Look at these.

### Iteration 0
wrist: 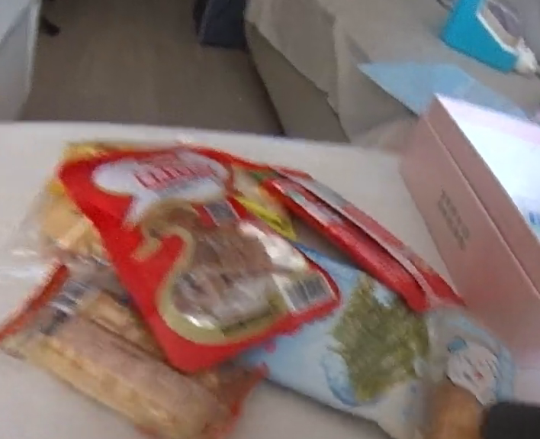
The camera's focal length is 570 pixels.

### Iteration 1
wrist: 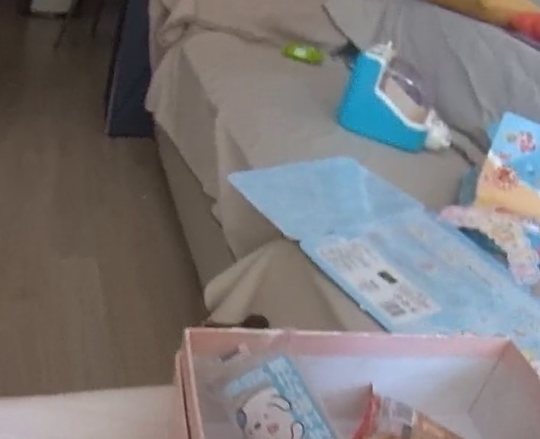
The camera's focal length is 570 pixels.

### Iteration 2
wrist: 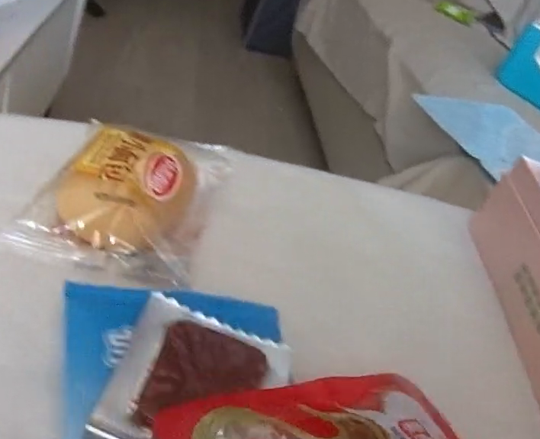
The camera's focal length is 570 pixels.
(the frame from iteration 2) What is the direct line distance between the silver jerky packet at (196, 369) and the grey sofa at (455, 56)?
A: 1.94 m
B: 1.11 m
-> B
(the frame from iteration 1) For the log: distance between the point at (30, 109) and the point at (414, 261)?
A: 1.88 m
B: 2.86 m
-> A
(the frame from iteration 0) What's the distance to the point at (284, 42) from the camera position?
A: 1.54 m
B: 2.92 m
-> A
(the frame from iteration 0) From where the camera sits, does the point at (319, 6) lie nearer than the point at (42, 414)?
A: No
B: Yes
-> A
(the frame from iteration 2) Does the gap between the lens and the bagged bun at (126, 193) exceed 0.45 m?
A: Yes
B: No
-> B
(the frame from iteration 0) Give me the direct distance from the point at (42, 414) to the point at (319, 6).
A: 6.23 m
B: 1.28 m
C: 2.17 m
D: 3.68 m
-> B
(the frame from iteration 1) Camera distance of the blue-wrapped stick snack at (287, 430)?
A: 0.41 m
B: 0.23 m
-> B
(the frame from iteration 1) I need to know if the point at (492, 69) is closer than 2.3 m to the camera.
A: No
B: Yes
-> B
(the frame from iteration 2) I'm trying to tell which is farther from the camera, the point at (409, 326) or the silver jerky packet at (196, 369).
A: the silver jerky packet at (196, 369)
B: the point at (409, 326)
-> B
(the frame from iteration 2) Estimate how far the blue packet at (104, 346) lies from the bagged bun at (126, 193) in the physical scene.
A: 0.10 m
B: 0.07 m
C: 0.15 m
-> B
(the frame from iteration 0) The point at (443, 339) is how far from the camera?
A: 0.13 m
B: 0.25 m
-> B
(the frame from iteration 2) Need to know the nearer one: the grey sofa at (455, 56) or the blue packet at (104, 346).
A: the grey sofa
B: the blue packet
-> B
